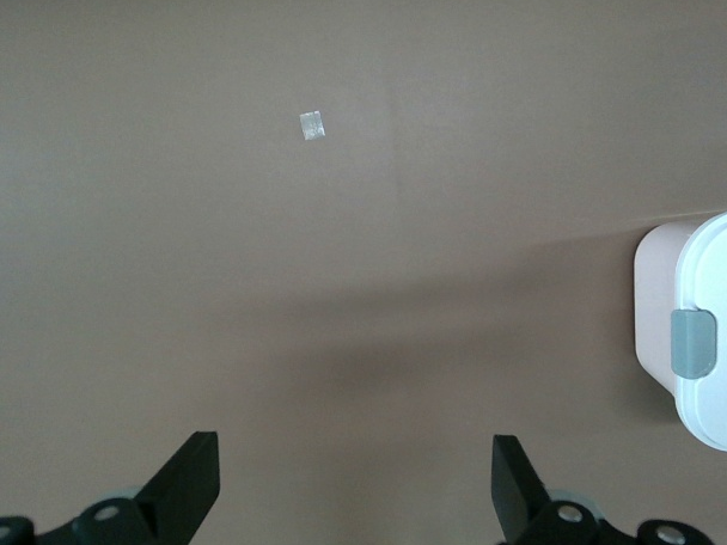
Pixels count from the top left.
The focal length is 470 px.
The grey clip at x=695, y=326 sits 386 millimetres from the gripper's fingertips.
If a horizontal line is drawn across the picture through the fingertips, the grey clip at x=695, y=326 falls above it.
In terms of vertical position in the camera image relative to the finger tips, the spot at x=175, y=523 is further down.
